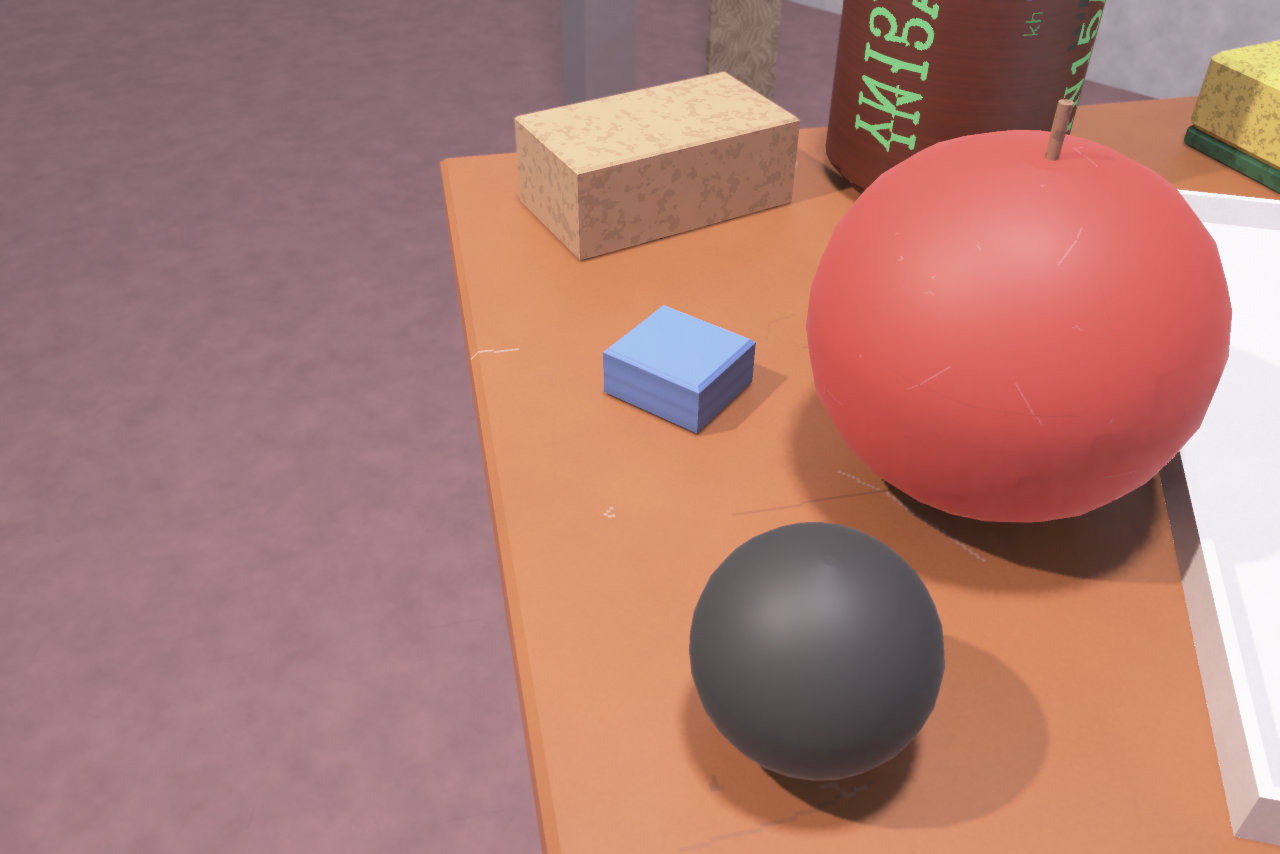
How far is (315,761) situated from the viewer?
4.137ft

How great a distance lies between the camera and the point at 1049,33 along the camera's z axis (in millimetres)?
287

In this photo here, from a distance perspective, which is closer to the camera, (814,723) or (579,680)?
(814,723)

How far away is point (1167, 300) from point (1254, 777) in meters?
0.076

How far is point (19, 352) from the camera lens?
186.9 centimetres

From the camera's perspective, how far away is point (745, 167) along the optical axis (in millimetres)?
314

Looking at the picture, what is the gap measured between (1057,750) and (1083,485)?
45 millimetres

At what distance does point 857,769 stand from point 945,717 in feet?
0.105

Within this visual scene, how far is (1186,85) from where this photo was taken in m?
2.678

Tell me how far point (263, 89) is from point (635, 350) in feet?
9.092

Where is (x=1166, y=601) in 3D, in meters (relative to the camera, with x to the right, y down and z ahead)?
(0.100, 0.033, 0.211)

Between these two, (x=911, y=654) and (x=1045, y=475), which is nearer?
(x=911, y=654)

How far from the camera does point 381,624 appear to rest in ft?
4.651

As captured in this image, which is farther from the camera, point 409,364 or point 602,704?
point 409,364

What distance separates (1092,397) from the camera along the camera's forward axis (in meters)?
0.182

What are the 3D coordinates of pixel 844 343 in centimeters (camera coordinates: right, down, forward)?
(3.7, -1.5, 20.2)

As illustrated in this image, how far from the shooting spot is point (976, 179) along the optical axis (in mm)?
193
